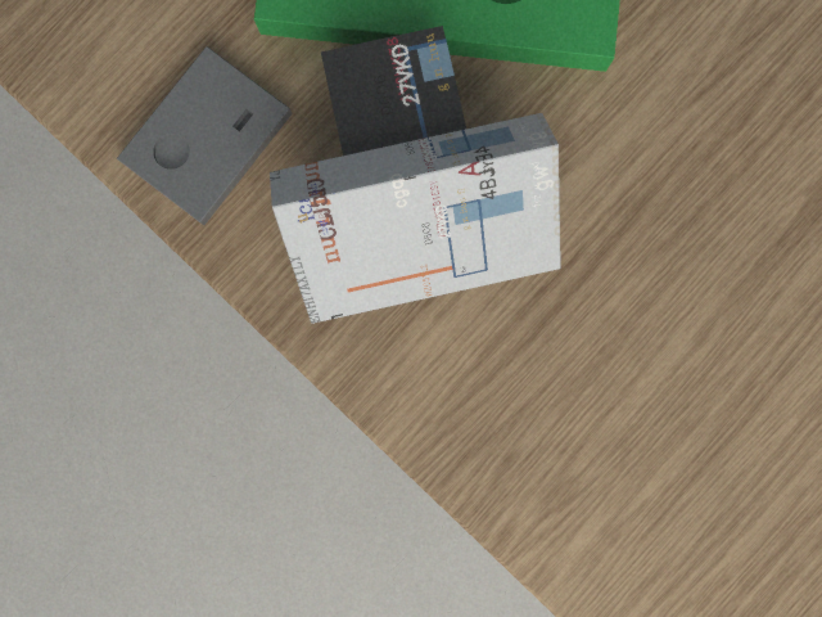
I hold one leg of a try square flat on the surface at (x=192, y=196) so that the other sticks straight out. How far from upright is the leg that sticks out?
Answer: 0°.
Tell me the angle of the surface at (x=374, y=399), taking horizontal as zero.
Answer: 0°.
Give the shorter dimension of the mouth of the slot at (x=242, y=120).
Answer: 0.5 cm.
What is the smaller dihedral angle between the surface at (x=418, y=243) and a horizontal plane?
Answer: 50°.
